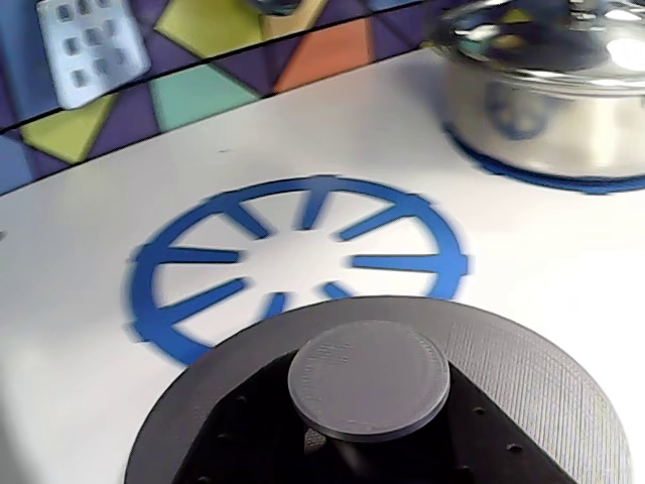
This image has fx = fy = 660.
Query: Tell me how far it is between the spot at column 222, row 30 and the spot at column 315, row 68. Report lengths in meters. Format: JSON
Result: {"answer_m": 0.052}
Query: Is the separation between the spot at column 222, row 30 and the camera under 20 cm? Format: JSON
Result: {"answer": false}
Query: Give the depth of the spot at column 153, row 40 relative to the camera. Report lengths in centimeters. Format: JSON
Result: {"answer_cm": 26.3}
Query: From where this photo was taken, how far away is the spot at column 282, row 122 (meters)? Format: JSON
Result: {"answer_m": 0.277}
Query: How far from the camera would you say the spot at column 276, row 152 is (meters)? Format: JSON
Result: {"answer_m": 0.251}
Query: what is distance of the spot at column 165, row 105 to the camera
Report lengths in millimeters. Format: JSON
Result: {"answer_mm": 278}
